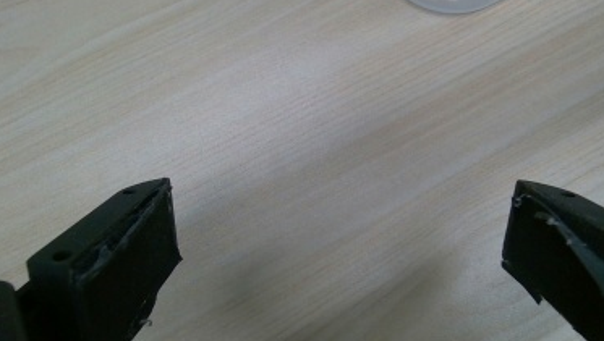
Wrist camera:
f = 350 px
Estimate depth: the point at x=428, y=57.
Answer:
About 14.4 cm.
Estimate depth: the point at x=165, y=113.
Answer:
About 14.2 cm.
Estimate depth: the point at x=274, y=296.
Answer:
About 12.0 cm.
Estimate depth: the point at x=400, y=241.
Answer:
About 12.3 cm.
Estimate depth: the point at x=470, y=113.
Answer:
About 13.5 cm.
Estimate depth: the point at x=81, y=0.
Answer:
About 16.1 cm.
